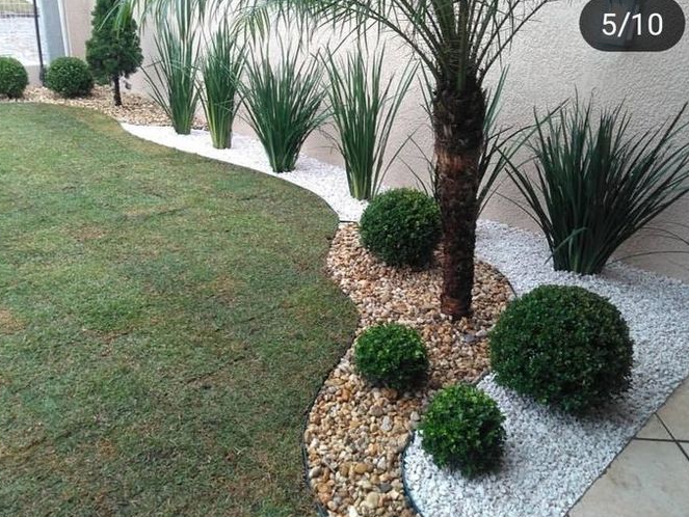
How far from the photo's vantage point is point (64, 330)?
2494 millimetres

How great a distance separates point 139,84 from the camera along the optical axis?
752 centimetres

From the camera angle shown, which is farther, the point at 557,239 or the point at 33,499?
the point at 557,239

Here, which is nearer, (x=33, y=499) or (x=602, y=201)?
(x=33, y=499)

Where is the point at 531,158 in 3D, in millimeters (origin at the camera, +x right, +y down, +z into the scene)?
(1056, -567, 3452)

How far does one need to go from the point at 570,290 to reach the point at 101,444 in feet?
5.46

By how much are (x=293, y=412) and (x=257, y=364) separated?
0.31m

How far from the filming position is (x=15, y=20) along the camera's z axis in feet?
24.4

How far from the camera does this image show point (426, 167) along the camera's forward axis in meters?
4.23

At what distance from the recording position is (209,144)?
5.39 m

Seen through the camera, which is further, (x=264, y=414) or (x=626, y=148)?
(x=626, y=148)

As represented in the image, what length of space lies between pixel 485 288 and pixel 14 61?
612 centimetres

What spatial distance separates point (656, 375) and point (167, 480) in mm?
1843

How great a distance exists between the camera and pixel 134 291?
2.85m

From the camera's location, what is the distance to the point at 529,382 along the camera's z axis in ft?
6.75

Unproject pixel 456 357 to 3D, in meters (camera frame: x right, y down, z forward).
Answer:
(0.45, 0.40, 2.47)

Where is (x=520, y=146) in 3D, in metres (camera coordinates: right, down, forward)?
(0.94, -0.60, 3.28)

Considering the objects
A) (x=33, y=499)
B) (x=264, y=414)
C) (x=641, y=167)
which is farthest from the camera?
(x=641, y=167)

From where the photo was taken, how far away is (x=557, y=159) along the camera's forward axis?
116 inches

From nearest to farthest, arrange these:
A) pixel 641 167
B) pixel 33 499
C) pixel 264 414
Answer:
1. pixel 33 499
2. pixel 264 414
3. pixel 641 167

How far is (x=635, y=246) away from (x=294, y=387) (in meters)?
2.07

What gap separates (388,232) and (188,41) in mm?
3214

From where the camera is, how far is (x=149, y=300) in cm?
278
